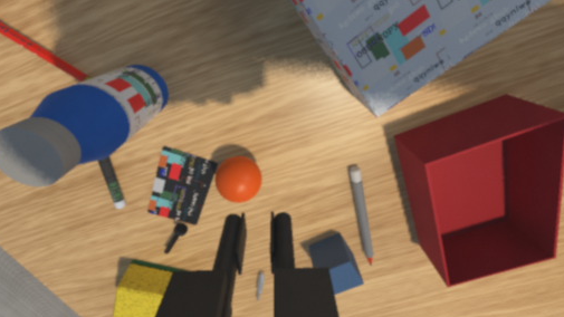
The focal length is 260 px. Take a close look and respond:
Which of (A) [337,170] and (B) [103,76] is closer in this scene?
(B) [103,76]

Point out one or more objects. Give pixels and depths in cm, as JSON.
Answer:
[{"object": "bolt", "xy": [179, 230], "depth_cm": 27.9}, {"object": "cube", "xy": [337, 262], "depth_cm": 27.8}, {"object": "bottle", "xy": [78, 125], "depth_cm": 12.6}, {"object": "box", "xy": [418, 3], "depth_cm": 15.4}, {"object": "pen", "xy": [112, 182], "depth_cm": 24.9}, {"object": "ball", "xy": [238, 179], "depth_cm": 21.9}]

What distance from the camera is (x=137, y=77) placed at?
0.601ft

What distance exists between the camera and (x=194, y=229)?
0.968ft

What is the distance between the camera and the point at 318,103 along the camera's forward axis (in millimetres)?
232

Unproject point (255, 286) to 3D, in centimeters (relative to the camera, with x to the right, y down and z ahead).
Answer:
(-3.6, 16.5, 34.7)

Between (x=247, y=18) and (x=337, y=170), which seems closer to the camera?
(x=247, y=18)

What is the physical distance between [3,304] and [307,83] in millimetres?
713

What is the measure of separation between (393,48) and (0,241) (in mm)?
439

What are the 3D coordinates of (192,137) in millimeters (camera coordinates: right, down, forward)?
(-84, -20, 241)

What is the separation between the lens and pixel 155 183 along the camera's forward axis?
26.2 centimetres

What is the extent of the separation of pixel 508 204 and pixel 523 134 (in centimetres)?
10.1

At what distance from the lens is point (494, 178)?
278mm

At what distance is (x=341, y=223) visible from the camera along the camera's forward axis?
0.302 meters

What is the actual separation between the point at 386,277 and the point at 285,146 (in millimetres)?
234

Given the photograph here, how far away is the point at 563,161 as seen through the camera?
0.209 metres

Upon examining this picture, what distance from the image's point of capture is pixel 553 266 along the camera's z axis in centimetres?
35.6

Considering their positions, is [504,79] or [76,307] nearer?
[504,79]
